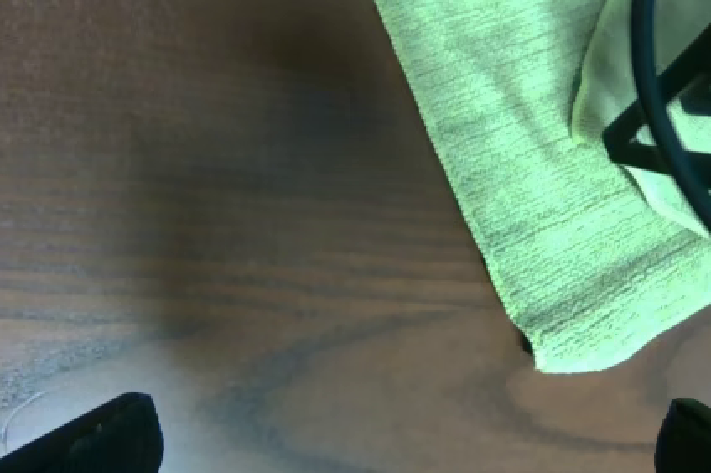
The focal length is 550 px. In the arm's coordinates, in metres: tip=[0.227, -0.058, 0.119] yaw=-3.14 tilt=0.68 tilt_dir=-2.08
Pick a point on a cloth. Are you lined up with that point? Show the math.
Cloth: at (502, 2)
Going straight down, the gripper lands at: (278, 354)
Gap right in the image: about 0.100 m
Gap up in the image: about 0.168 m
Image right, in the arm's axes = (cos(yaw), sin(yaw)) = (cos(-3.14), sin(-3.14)) = (-1.000, -0.002)
Image up, in the arm's axes = (-sin(yaw), cos(yaw)) = (0.002, -1.000)
Move = gap right * image right + gap up * image up = 0.100 * (-1.000, -0.002) + 0.168 * (0.002, -1.000) = (-0.100, -0.168) m
Goal = tip + move = (0.227, -0.058) + (-0.100, -0.168) = (0.127, -0.226) m
Distance to move = sqrt((-0.100)^2 + (-0.168)^2) = 0.196 m
Lined up (within 0.02 m)? 0.196 >= 0.02, so no
